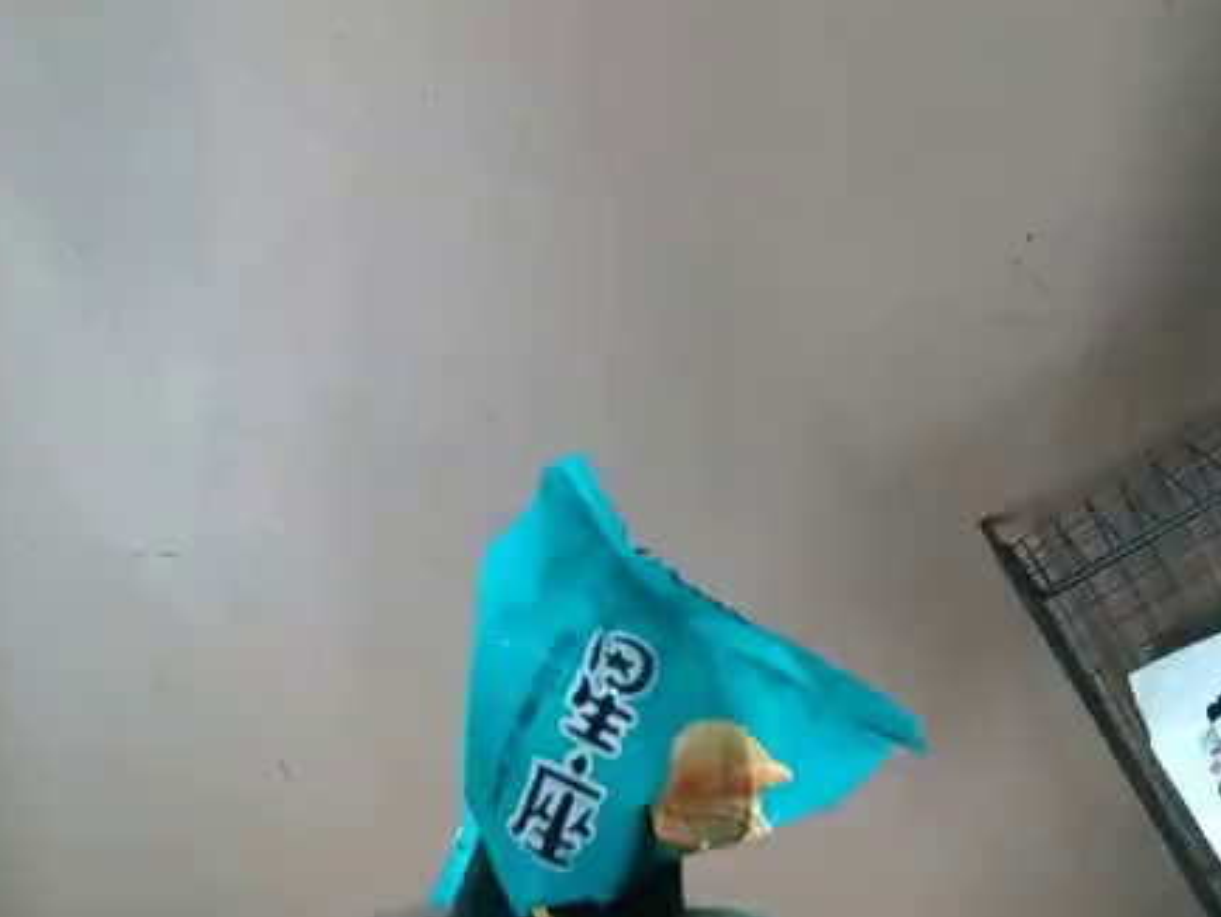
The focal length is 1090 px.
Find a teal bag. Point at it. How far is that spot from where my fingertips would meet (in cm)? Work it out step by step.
Where the fingertips would meet: pixel (588, 853), depth ~ 15.6 cm
Teal bag: pixel (634, 707), depth ~ 12.6 cm
Forward = object depth - fingertip depth = 12.6 - 15.6 = -3.0 cm
Right of the fingertips ~ 0.7 cm
Down from the fingertips ~ -2.7 cm
Distance = sqrt(forward**2 + right**2 + down**2) = sqrt((-3.0)**2 + 0.7**2 + (-2.7)**2) = 4.1 cm
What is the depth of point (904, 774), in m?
0.429
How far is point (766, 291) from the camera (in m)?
0.380
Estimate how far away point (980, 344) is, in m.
0.377
